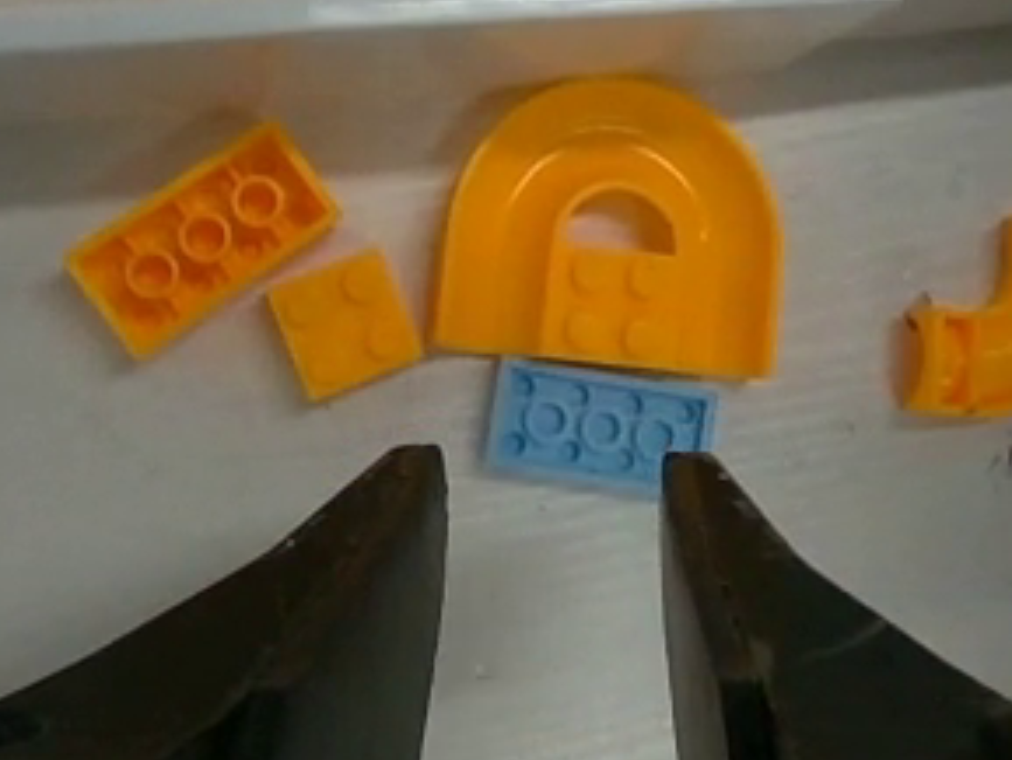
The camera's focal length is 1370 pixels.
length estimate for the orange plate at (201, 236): 3.2 centimetres
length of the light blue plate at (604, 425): 3.2 centimetres
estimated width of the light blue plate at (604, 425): 1.6 centimetres
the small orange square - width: 1.6 centimetres
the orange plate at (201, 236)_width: 1.7 centimetres
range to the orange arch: 19.3 centimetres
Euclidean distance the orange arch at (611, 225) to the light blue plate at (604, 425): 2.8 centimetres
